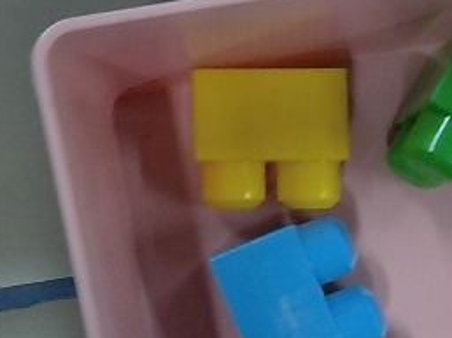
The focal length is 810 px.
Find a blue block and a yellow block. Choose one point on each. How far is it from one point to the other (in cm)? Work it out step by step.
Blue block: pixel (302, 333), depth ≈ 32.7 cm
Yellow block: pixel (282, 116), depth ≈ 33.3 cm
Offset across the image ≈ 8.8 cm
Depth offset = 33.3 − 32.7 = 0.6 cm
Total distance = √(offset across the image² + depth offset²) = √(8.8² + 0.6²) = 8.8 cm
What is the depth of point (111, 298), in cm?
29.0
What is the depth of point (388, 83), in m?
0.366
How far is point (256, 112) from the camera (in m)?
0.333
